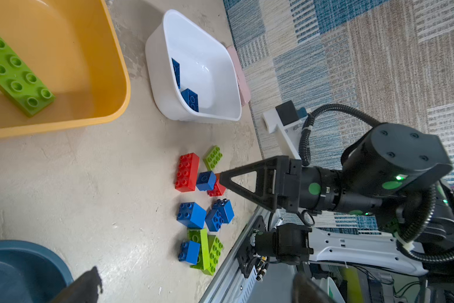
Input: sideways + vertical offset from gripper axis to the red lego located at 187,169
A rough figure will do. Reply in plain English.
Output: Move the gripper 1 in left and 3 in down.
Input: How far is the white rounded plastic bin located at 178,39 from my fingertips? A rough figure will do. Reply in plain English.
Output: It's 16 in.
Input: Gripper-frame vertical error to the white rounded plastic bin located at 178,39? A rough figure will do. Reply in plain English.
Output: Shift 5 in up.
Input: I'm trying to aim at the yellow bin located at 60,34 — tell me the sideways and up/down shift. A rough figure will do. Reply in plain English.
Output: Roughly 6 in left and 5 in up.
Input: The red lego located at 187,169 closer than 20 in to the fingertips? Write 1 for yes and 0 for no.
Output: 1
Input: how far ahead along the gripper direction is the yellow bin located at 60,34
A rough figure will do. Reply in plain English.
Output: Close to 8 in.
